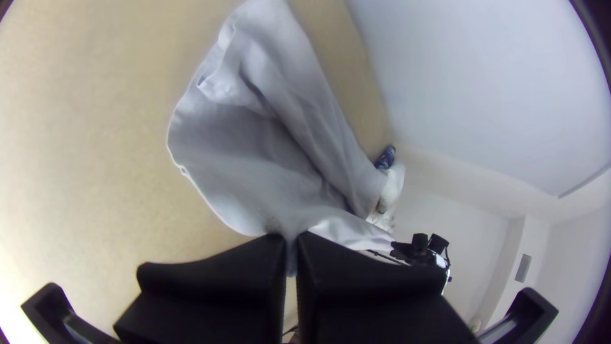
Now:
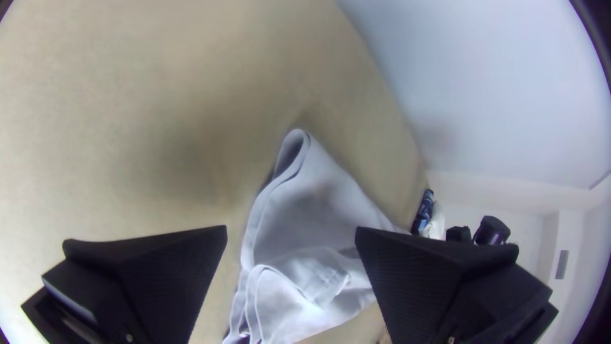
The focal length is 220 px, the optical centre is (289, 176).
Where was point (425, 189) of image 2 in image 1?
[388, 144]
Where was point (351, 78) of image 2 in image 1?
out of view
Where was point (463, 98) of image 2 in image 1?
[431, 65]
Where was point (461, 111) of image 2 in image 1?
[430, 78]
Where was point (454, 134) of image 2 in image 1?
[422, 103]
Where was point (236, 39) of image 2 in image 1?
out of view
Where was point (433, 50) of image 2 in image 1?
[405, 14]
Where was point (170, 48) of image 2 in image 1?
out of view
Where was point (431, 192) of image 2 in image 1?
[394, 149]
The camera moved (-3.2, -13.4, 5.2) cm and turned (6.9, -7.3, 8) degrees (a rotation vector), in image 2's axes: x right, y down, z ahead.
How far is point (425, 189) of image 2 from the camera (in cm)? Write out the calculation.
In image 1: (388, 144)
Lens distortion: too large to triangulate
Depth ≈ 69.1 cm
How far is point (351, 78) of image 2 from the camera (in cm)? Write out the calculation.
In image 1: out of view, so can't triangulate
Depth ≈ 23.1 cm
